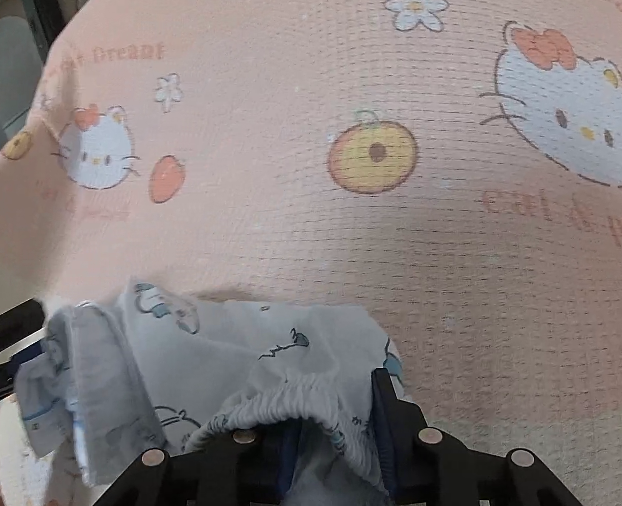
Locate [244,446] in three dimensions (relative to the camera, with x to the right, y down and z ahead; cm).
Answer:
(-1.8, 4.8, 6.6)

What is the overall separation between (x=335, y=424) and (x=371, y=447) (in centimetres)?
1.5

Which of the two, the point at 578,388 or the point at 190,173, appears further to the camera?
the point at 190,173

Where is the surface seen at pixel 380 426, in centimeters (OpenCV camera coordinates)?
(1.9, 4.9, 7.7)

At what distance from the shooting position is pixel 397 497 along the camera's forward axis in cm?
5.5

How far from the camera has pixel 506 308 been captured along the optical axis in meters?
0.149

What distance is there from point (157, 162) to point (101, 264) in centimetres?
14.6

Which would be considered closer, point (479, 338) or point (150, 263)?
point (479, 338)

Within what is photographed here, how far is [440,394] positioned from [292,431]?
0.293 ft

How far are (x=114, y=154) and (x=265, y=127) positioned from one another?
24.7 centimetres

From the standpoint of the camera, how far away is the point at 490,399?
0.392ft

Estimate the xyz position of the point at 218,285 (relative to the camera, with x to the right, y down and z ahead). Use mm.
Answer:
(-73, 24, 233)

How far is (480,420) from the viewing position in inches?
4.51

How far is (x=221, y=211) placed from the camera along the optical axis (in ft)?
0.965

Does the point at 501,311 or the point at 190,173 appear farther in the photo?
the point at 190,173

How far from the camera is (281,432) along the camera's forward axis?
75mm

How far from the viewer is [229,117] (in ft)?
1.073

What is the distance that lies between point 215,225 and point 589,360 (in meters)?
0.310

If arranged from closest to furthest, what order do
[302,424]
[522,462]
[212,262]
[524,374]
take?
[522,462] → [302,424] → [524,374] → [212,262]

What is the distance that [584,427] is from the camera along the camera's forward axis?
3.46 inches

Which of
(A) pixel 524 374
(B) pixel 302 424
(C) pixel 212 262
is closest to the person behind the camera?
(B) pixel 302 424

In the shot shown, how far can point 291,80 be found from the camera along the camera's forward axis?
302 mm

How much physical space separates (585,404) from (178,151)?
0.444m
